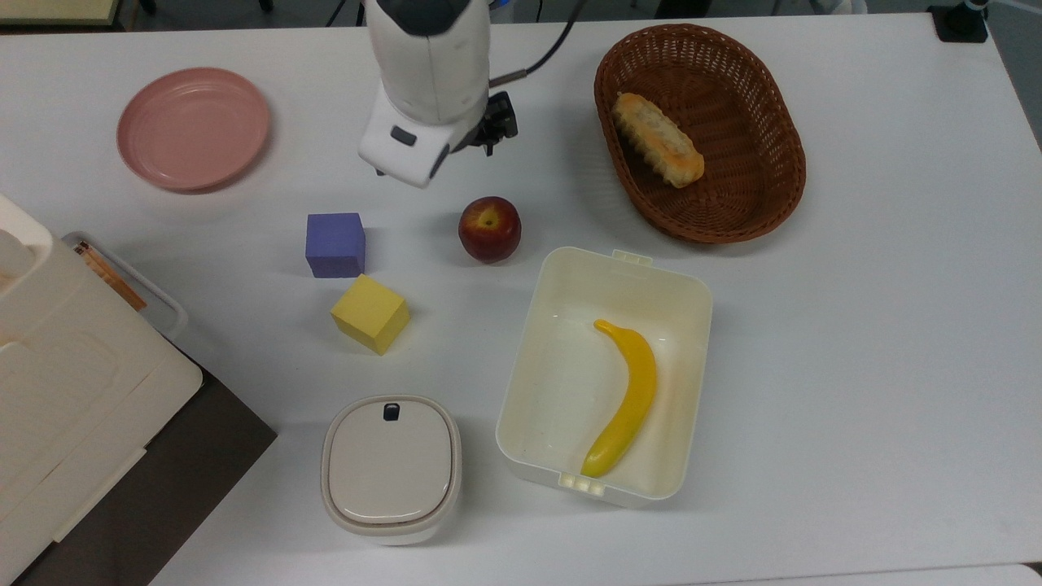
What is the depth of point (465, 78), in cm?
52.5
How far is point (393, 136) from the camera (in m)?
0.59
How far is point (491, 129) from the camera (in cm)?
75.5
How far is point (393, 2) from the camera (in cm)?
45.7
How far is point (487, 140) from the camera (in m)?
0.74
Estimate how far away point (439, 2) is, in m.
0.46
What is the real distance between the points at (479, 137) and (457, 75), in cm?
21.5
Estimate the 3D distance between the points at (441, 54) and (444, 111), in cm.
8.9
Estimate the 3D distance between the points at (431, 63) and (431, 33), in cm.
2.7
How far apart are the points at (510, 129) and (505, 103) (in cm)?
3.7
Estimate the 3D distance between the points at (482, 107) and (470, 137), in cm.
5.9
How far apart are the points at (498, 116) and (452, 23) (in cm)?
25.3
